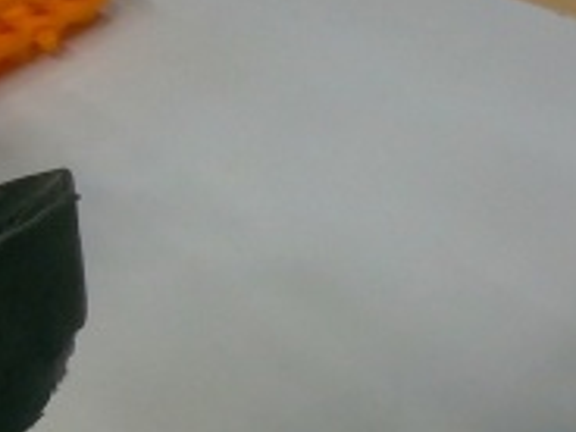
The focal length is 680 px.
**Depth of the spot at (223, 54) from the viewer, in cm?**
38.3 centimetres.

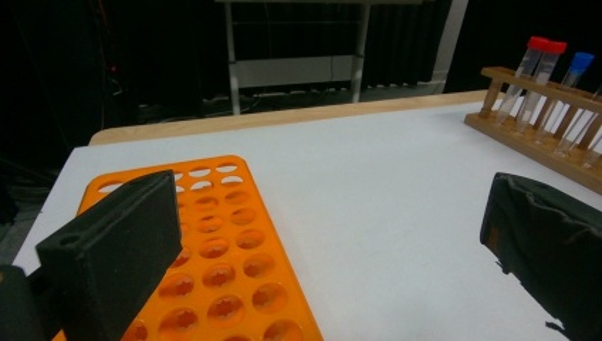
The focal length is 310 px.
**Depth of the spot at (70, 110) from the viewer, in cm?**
118.2 centimetres.

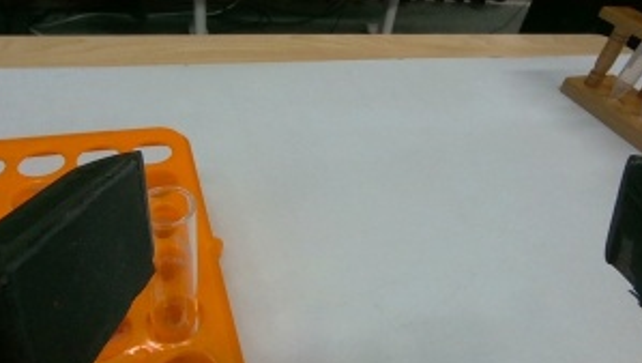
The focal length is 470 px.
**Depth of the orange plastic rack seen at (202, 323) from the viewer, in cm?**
15.9 centimetres.

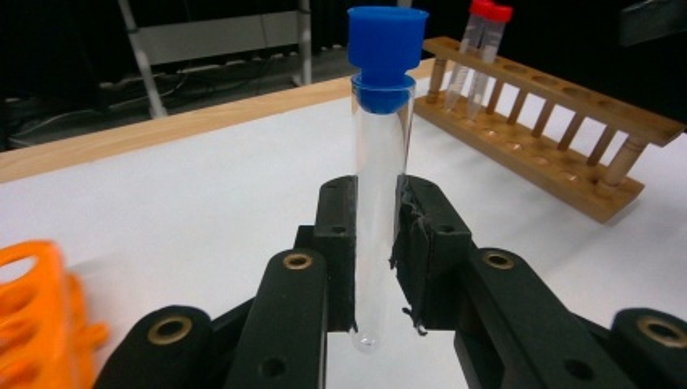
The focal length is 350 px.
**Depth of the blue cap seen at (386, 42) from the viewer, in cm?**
6.2 centimetres.

